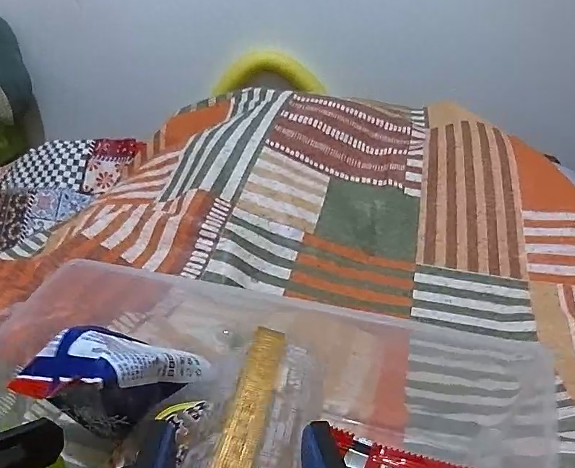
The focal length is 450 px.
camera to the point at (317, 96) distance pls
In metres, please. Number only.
0.640
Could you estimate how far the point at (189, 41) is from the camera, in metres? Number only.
1.354
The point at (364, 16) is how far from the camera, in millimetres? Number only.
1257
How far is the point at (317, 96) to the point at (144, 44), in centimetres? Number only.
99.4
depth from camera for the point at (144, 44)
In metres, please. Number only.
1.367
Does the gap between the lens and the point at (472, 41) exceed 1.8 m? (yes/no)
No
